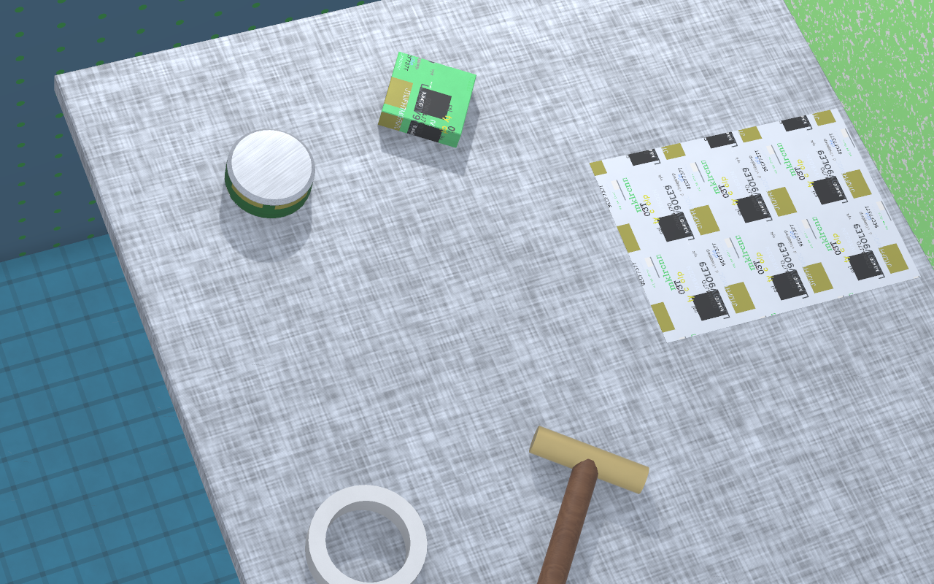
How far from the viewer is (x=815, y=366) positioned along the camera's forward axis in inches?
72.65

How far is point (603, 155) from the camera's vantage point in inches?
75.12

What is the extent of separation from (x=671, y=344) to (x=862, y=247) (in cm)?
24.9

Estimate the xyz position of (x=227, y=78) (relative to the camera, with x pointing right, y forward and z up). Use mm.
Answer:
(-240, 1858, 213)

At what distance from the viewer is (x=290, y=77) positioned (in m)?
1.874

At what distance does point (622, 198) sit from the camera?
1.889 m

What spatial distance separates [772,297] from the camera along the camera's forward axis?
6.141 feet

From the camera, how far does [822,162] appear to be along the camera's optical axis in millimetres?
1961

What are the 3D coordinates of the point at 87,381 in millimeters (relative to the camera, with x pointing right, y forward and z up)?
(-540, 2644, -127)

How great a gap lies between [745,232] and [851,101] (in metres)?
0.308

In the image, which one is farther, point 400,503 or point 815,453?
point 815,453

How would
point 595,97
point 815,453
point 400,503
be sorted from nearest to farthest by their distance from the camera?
point 400,503 → point 815,453 → point 595,97

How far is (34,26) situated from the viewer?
2.214 metres

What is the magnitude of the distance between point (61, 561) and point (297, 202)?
0.946 metres

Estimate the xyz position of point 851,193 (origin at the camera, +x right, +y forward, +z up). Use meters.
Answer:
(0.404, 1.950, 0.104)

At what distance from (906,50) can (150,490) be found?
1.214 metres

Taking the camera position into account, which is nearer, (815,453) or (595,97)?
(815,453)

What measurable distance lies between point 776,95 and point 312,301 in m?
0.572

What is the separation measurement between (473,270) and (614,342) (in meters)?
0.154

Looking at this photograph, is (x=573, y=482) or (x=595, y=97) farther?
(x=595, y=97)

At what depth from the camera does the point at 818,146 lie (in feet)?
6.460

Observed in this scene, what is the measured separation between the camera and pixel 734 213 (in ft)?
6.261

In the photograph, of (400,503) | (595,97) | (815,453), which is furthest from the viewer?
(595,97)
